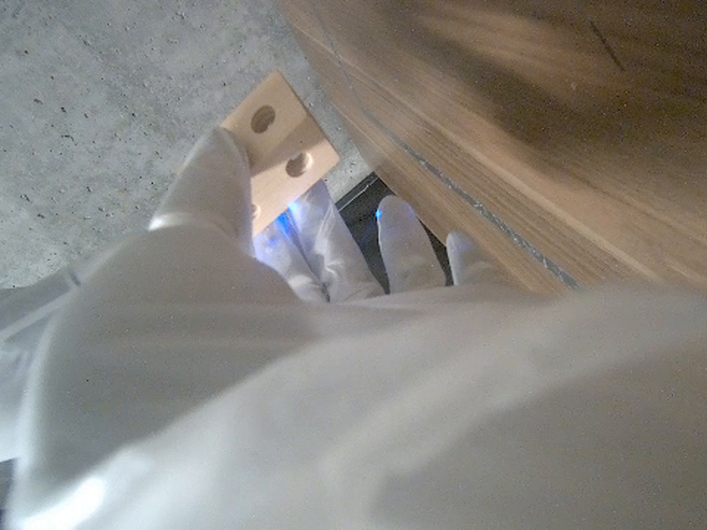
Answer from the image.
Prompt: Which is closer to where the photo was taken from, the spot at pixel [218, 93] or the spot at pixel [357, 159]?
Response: the spot at pixel [218, 93]

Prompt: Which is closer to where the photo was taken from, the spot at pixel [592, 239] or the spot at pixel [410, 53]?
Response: the spot at pixel [592, 239]

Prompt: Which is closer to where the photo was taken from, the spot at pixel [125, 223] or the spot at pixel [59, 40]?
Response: the spot at pixel [59, 40]

